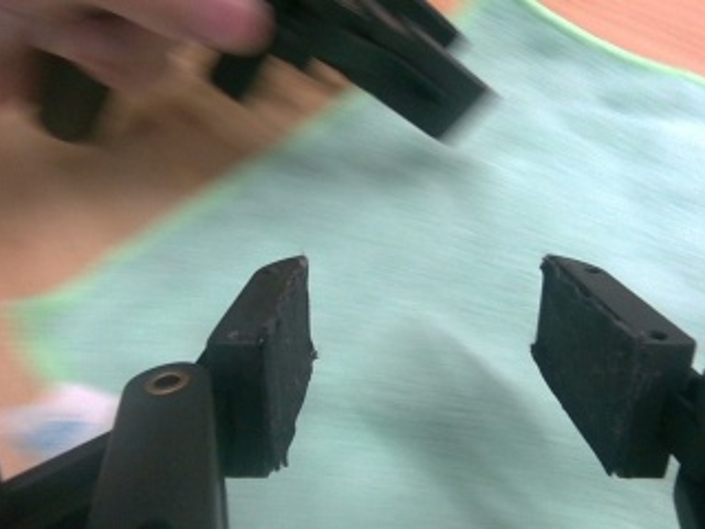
<question>What depth would a depth sensor at the camera report for the spot at pixel (214, 223) (centimeters)? Reply in plain English.</question>
<answer>Roughly 17.3 cm.</answer>
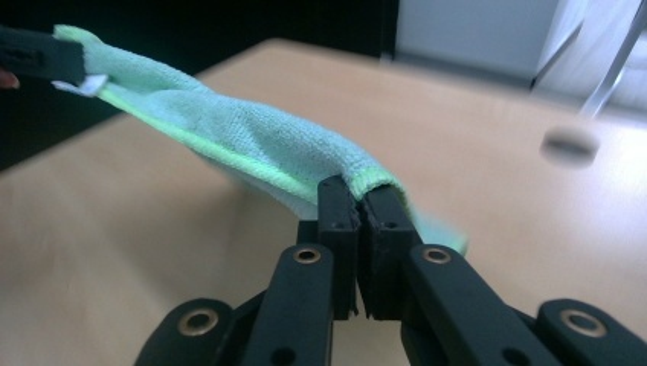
<question>What depth would a depth sensor at the camera report for the spot at pixel (40, 191) (centimeters)? Reply in plain English.</question>
<answer>Roughly 39.5 cm.</answer>
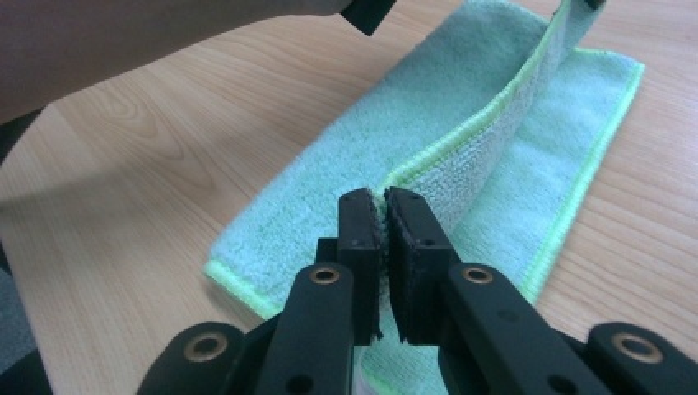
<question>What depth would a depth sensor at the camera report for the spot at pixel (358, 148) (centimeters)? Reply in plain English.</question>
<answer>Roughly 18.5 cm.</answer>
